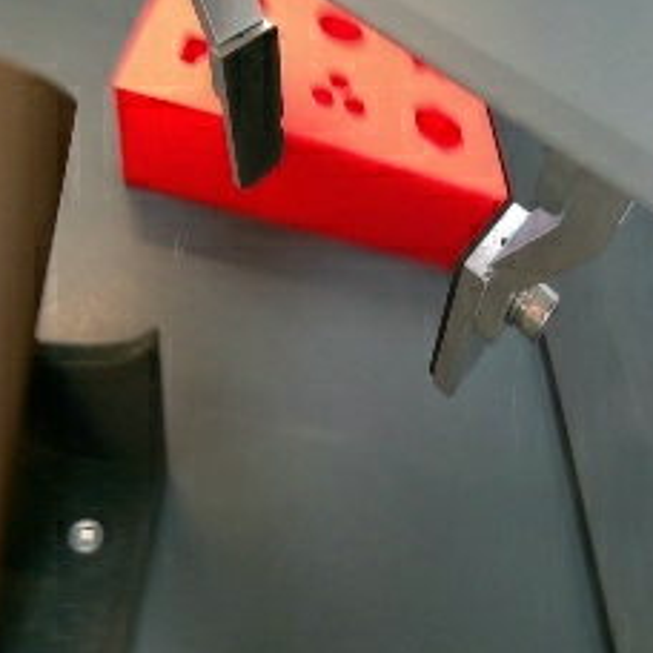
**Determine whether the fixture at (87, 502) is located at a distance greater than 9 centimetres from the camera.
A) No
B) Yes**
B)

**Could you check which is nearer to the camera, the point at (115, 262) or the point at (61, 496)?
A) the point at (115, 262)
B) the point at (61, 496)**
B)

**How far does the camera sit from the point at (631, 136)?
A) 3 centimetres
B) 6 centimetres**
B)

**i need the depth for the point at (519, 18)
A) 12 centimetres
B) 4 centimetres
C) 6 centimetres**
C)

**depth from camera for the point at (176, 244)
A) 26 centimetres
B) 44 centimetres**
A)

